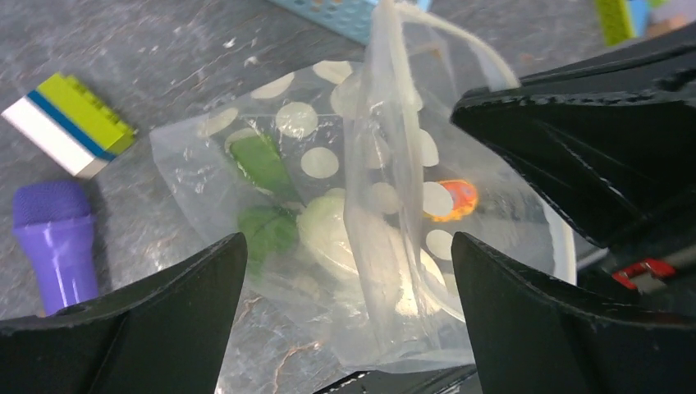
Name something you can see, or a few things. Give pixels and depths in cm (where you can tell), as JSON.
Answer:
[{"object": "green-and-white block", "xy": [70, 124], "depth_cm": 26.9}, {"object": "white egg", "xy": [327, 235]}]

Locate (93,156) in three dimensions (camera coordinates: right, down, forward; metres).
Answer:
(-0.202, -0.032, 0.273)

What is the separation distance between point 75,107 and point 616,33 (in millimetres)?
629

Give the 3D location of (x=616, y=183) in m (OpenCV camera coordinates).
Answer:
(0.091, -0.005, 0.121)

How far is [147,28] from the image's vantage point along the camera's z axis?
0.315 metres

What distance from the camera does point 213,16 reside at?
33.3 cm

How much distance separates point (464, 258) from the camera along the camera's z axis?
0.445 feet

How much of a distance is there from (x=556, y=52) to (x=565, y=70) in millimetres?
412

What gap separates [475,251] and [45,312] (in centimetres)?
31.4

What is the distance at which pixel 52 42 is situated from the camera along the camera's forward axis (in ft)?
0.961

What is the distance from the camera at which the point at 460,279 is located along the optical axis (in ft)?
0.461

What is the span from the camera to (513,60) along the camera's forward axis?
0.440 m

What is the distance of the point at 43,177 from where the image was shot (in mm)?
289

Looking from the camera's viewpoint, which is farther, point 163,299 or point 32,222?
point 32,222

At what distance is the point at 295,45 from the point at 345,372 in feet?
1.102

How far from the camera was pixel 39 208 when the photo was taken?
0.252m

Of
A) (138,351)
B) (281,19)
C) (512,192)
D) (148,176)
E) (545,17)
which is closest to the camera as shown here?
(138,351)

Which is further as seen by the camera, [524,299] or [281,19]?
[281,19]
